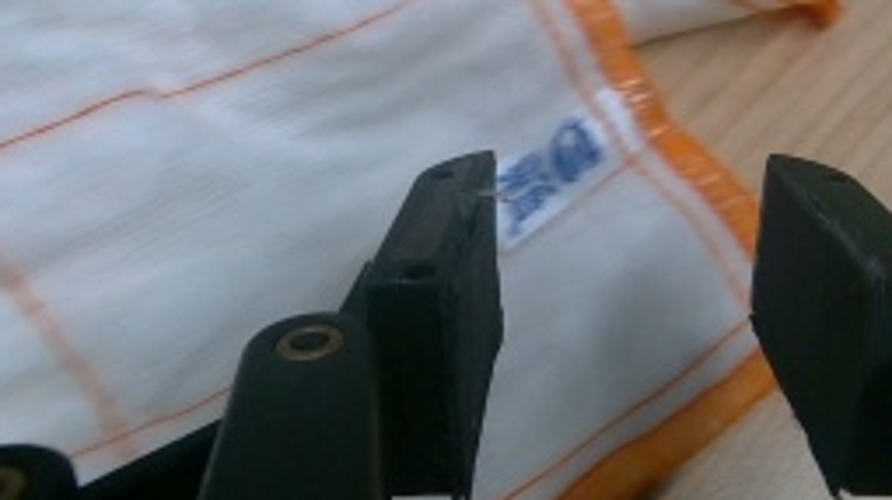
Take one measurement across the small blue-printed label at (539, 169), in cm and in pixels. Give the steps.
True size ≈ 1.2 cm
Opposite edges: (525, 150), (565, 203)
Size in the image = √((565 - 525)² + (203 - 150)²) = 66 px
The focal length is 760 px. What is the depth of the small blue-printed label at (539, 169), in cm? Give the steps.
Depth = focal length · true size / size in the image = 760 · 1.2 / 66 = 13.8 cm
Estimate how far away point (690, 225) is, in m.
0.123
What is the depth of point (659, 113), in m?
0.135
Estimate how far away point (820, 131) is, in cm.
14.0
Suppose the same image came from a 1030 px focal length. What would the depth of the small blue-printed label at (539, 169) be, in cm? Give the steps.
Depth = focal length · true size / size in the image = 1030 · 1.2 / 66 = 18.7 cm
